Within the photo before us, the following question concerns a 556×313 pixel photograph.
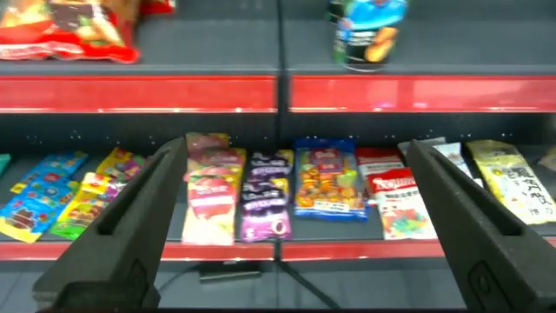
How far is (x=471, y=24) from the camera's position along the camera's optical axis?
392 mm

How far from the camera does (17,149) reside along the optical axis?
2.609 feet

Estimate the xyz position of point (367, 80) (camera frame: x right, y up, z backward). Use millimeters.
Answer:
(97, 88, -308)

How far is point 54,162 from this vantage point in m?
0.739

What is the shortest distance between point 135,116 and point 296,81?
57.0cm

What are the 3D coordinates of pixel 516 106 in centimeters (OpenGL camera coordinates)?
(26.4, 6.3, -31.7)

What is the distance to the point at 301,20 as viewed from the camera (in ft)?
1.334

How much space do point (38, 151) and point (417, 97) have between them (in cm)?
94.5

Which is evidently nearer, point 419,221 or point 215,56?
point 215,56

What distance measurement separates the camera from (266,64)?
0.319 metres

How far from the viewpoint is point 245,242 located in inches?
24.22

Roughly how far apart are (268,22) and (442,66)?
231mm

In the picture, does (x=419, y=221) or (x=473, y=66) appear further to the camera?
(x=419, y=221)

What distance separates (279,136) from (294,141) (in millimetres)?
44

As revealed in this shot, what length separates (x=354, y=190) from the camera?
0.672 meters

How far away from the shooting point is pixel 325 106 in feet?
1.037

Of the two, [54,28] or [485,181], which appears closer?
[54,28]

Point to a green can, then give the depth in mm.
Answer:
(365, 35), 283 mm
